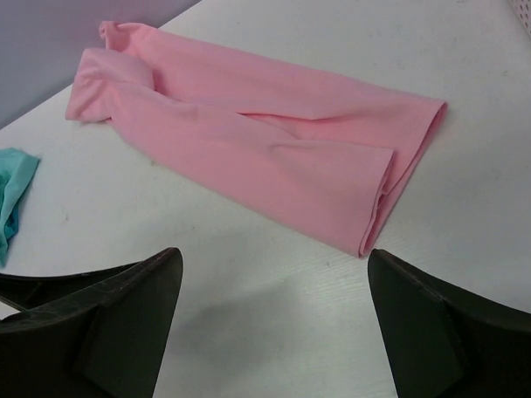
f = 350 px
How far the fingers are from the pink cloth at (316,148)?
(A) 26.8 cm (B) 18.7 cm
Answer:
(A) 26.8 cm
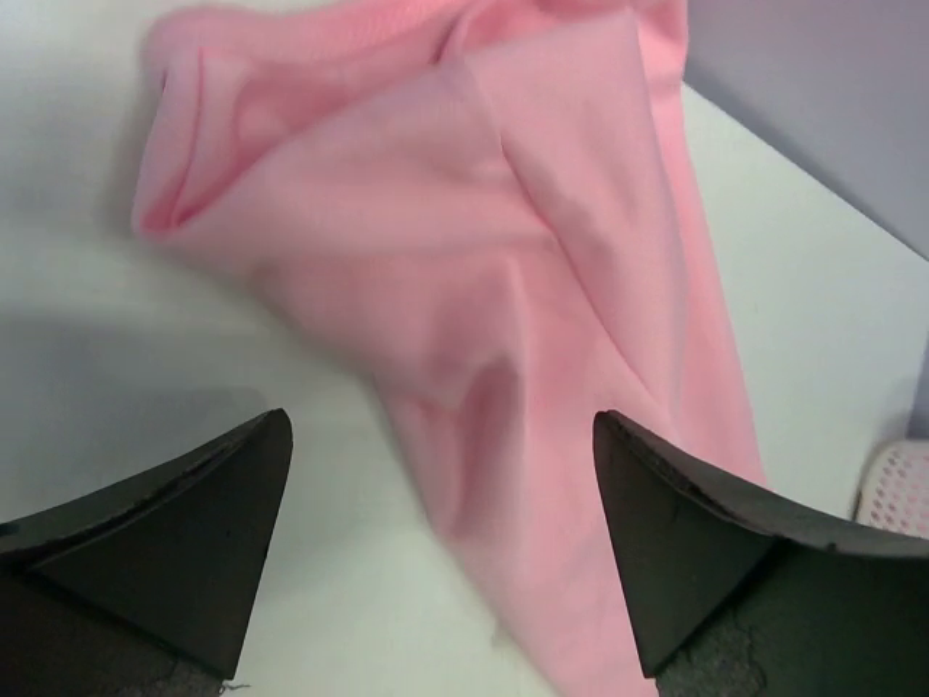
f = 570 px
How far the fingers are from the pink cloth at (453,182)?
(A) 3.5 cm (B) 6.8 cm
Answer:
(B) 6.8 cm
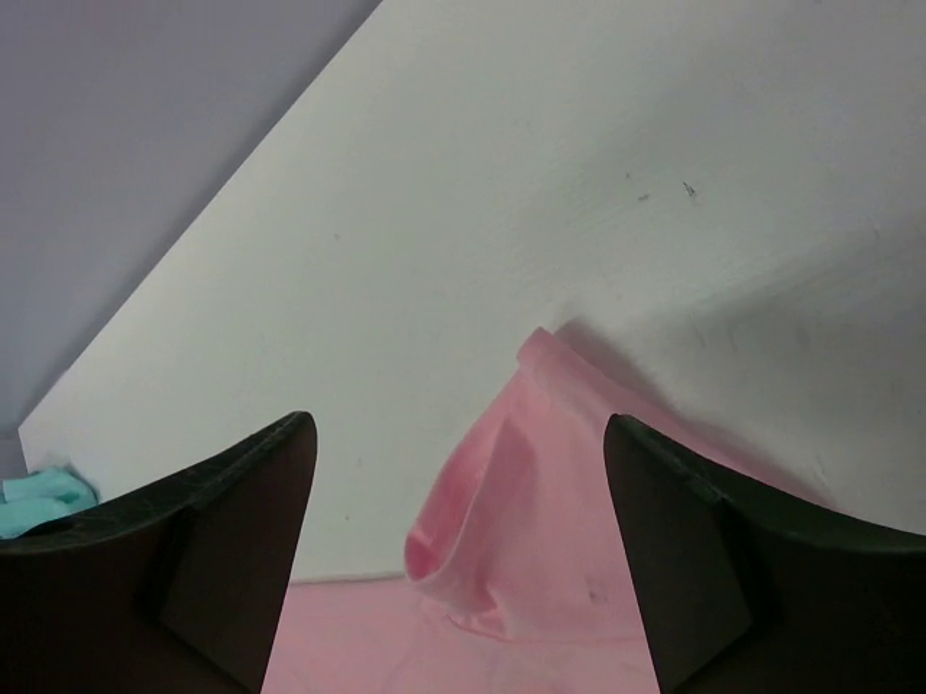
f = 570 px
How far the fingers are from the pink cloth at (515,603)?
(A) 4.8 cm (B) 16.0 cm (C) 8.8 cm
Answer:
(B) 16.0 cm
